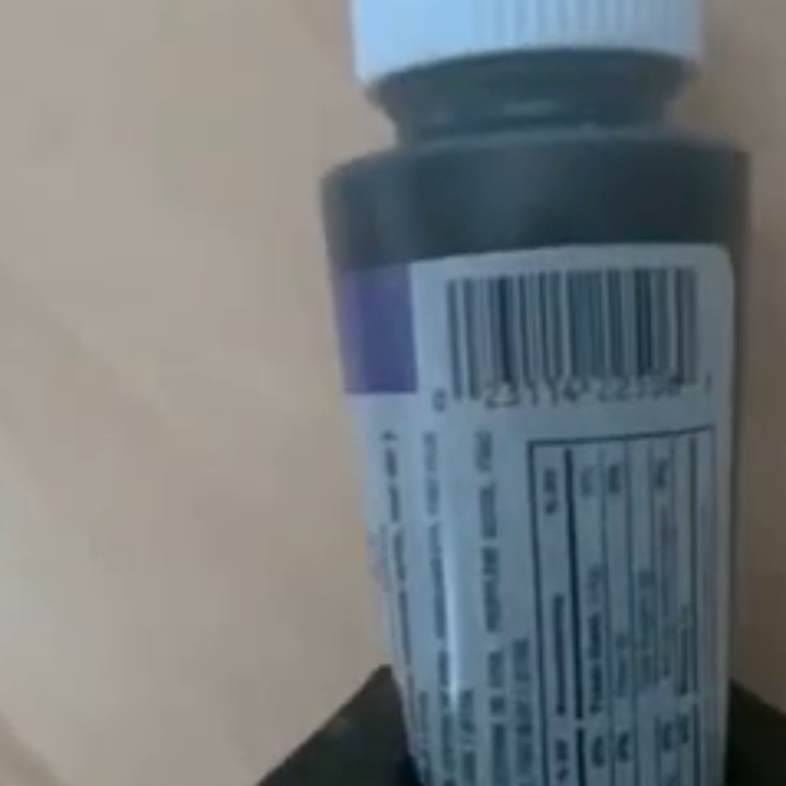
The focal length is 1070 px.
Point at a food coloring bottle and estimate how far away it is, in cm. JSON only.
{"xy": [537, 629], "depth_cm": 7.6}
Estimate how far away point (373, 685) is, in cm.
9.0
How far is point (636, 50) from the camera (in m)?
0.072
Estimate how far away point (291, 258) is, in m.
0.104
